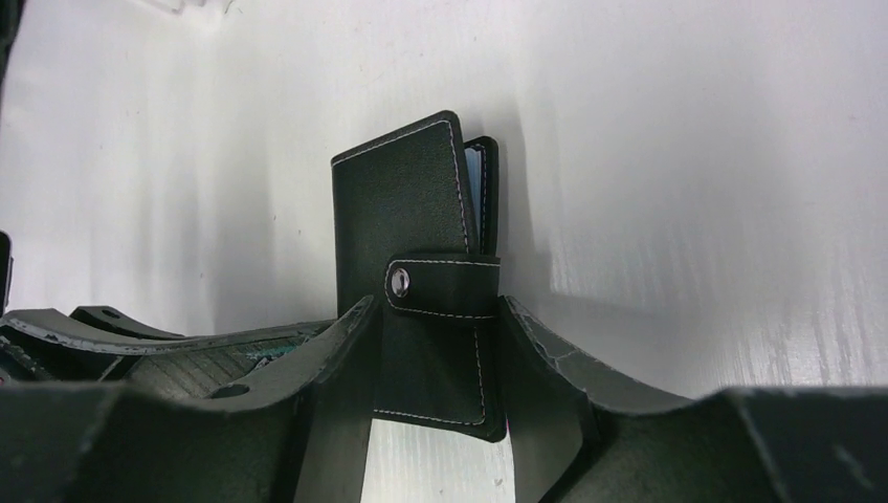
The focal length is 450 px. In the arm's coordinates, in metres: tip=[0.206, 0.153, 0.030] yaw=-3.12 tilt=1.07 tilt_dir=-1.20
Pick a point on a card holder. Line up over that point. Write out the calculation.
Card holder: pixel (415, 189)
Going straight down, the gripper lands at: (436, 304)
Offset right in the image ~ -0.011 m
Offset up in the image ~ 0.040 m
Image right, in the arm's axes = (cos(yaw), sin(yaw)) = (cos(-3.12), sin(-3.12)) = (-1.000, -0.022)
Image up, in the arm's axes = (-sin(yaw), cos(yaw)) = (0.022, -1.000)
Move = offset right * image right + offset up * image up = -0.011 * (-1.000, -0.022) + 0.040 * (0.022, -1.000) = (0.012, -0.040) m
New position = tip + move = (0.206, 0.153) + (0.012, -0.040) = (0.218, 0.113) m
Length of the move = sqrt(0.012**2 + (-0.040)**2) = 0.042 m
Lined up before the move (within 0.02 m)? 0.042 >= 0.02, so no
